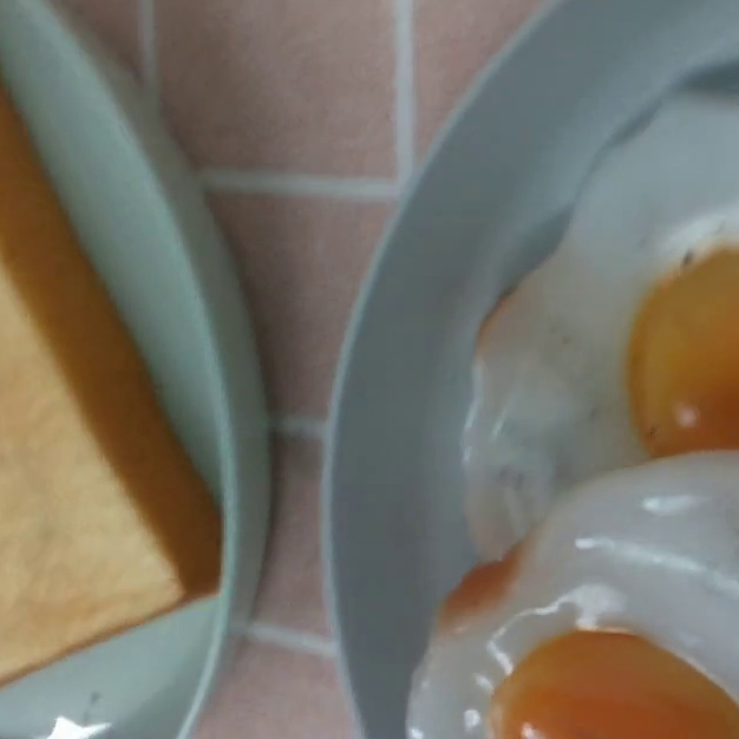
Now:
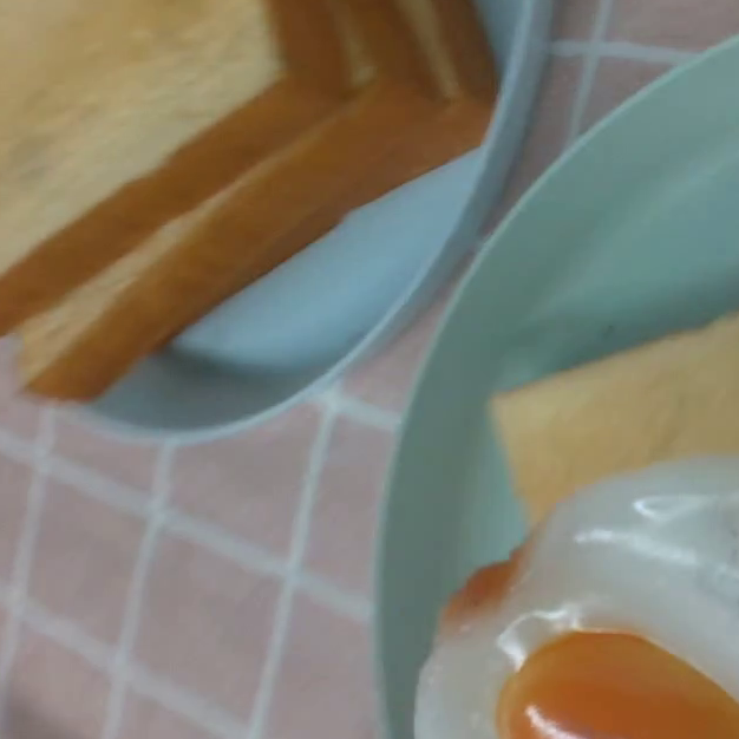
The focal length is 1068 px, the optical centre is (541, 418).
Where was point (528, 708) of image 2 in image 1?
moved
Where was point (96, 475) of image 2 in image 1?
out of view
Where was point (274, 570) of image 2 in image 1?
out of view
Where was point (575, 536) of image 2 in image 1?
moved
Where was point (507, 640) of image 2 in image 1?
moved
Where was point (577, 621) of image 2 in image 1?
moved
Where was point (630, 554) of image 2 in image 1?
moved
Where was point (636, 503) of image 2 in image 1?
moved
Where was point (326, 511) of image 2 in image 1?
out of view
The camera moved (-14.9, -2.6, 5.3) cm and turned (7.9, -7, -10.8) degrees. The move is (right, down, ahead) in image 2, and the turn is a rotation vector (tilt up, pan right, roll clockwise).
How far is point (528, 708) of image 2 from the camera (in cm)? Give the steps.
Match in image 1: it moved, so can't triangulate
Depth ≈ 11.2 cm
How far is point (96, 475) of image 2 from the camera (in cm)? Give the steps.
Match in image 1: out of view, so can't triangulate
Depth ≈ 28.9 cm
